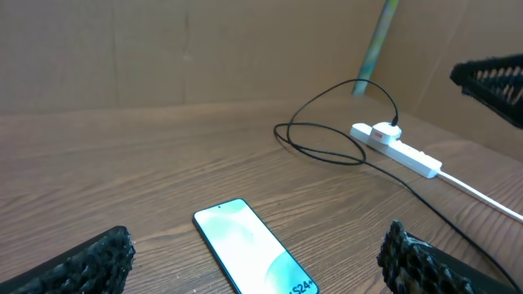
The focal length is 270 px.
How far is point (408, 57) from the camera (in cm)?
90.9
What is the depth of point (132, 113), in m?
0.554
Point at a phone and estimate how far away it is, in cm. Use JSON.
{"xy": [262, 269], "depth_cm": 27.9}
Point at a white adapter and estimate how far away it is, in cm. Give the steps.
Location: (380, 135)
Edges: (360, 123), (439, 167)
Size in pixels = sqrt((439 - 360)**2 + (167 - 123)**2) = 90 px
Actual size ~ 19.6 cm
Distance = focal length * actual size / size in pixels = 270 * 19.6 / 90 = 58.8 cm
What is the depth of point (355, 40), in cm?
89.7
